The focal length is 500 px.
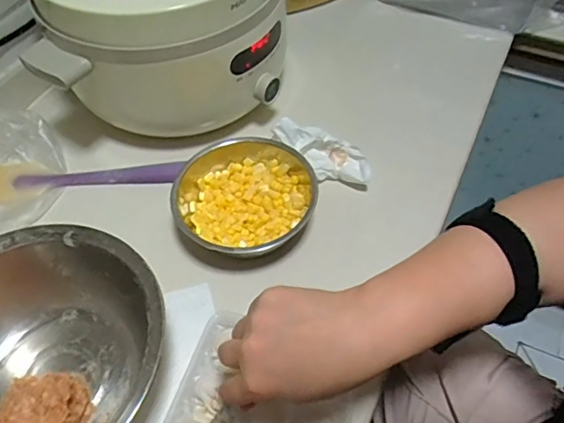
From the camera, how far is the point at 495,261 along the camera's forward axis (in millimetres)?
318

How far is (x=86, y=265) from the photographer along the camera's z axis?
0.454 metres

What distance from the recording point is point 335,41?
30.51 inches

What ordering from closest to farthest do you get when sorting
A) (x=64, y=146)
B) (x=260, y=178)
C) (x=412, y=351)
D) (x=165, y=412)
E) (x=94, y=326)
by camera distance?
(x=412, y=351) < (x=165, y=412) < (x=94, y=326) < (x=260, y=178) < (x=64, y=146)

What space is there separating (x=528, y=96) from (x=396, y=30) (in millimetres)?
238

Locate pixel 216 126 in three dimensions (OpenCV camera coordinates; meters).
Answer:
(-0.078, -0.100, 0.596)

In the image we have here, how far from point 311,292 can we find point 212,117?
0.311m

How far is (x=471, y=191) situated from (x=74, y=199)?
700 millimetres

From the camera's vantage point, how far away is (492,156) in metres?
0.902

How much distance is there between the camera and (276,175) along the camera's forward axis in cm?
53.9

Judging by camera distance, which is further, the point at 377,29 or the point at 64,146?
the point at 377,29

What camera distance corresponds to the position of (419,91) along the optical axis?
0.822 meters

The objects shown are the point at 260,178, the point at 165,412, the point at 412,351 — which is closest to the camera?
the point at 412,351

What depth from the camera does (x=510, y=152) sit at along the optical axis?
0.882 metres

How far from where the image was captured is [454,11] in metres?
0.701

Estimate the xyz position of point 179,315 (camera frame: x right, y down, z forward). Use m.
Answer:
(-0.095, 0.097, 0.475)

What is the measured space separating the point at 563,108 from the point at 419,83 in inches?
8.88

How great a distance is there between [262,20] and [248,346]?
1.153ft

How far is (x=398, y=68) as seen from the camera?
2.621ft

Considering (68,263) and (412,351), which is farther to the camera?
(68,263)

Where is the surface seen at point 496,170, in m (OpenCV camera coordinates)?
(0.394, -0.076, 0.913)

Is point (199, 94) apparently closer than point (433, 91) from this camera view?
Yes

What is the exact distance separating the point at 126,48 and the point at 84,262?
20.6cm
